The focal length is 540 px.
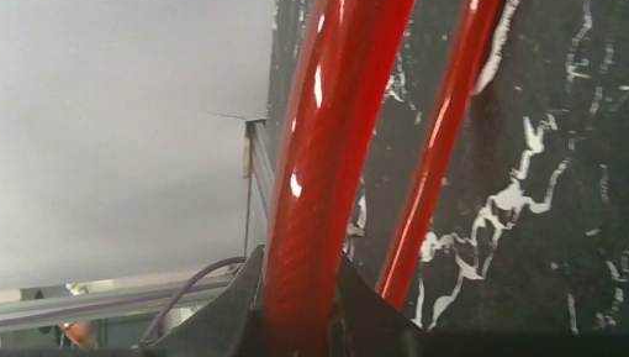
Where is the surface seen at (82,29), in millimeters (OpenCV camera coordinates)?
(-248, -159, 565)

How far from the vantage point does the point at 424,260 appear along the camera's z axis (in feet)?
0.89

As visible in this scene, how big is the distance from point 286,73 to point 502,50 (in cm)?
33.1

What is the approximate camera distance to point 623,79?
0.489ft

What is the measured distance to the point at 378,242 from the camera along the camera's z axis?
1.077ft

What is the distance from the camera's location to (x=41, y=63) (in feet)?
1.89

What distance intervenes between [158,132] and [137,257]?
23.6 centimetres

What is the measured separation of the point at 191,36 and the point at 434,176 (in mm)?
449

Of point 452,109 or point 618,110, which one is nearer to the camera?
point 618,110

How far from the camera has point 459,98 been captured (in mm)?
219

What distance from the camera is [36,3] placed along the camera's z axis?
1.754 ft

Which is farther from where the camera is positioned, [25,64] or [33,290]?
[33,290]

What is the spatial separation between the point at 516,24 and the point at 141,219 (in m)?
0.67

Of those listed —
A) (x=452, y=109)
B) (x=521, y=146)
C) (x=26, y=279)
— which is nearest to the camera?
(x=521, y=146)

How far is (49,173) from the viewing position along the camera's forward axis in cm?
67.2

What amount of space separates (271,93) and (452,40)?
0.37m

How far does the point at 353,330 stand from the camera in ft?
0.27

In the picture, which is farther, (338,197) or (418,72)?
(418,72)

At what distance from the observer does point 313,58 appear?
7.4 centimetres

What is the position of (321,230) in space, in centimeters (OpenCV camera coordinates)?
(0.1, 0.8, 8.2)

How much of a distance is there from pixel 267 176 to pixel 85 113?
0.23 metres

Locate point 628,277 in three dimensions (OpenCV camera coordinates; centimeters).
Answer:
(8.9, 2.8, 15.2)

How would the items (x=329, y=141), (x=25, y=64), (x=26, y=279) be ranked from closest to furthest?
1. (x=329, y=141)
2. (x=25, y=64)
3. (x=26, y=279)
